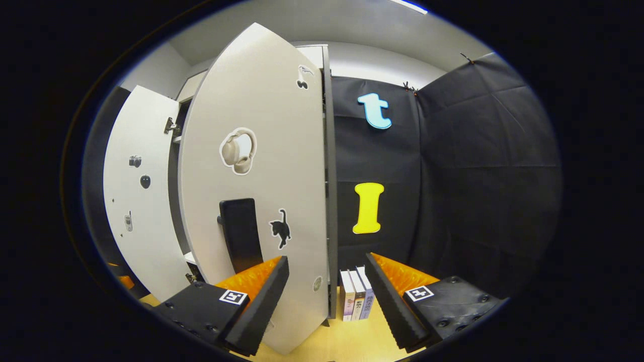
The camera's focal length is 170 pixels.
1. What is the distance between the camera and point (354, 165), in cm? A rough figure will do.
84 centimeters
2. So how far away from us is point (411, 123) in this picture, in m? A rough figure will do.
0.88 meters
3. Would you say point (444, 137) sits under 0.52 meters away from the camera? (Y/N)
N
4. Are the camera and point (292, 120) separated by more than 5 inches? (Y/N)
Y
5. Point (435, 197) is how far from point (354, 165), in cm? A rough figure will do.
53 centimeters
